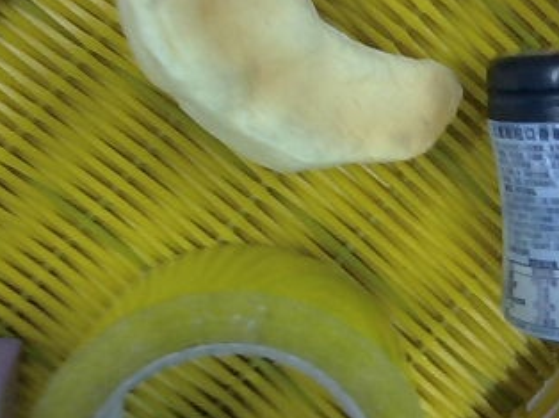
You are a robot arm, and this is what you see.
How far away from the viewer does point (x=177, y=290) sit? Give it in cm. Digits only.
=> 22.2
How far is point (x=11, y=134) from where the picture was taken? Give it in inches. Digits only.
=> 10.0
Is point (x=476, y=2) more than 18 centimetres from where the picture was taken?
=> yes
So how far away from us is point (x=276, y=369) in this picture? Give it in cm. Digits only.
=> 27.1
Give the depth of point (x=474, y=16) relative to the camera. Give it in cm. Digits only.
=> 24.7
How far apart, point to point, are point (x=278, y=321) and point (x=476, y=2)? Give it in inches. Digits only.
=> 4.5
